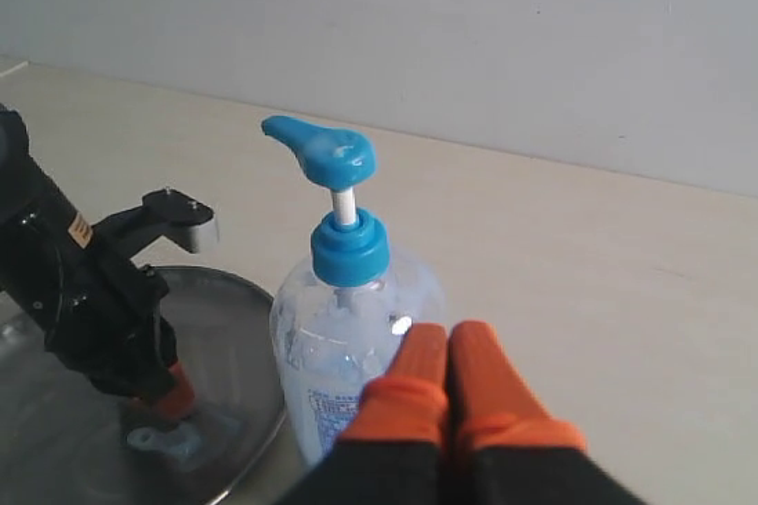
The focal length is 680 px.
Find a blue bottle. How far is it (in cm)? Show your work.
Pixel: (347, 323)
Endpoints: (278, 292), (439, 285)
Size in the image = √((439 - 278)² + (292 - 285)²) = 161 px
Physical size ≈ 7.9 cm
Depth = focal length · physical size / size in the image = 680 · 7.9 / 161 = 33.4 cm
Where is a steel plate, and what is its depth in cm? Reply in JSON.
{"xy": [55, 462], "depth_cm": 45.8}
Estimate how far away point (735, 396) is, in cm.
48.7
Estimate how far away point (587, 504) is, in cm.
6.7
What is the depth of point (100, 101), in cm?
89.3
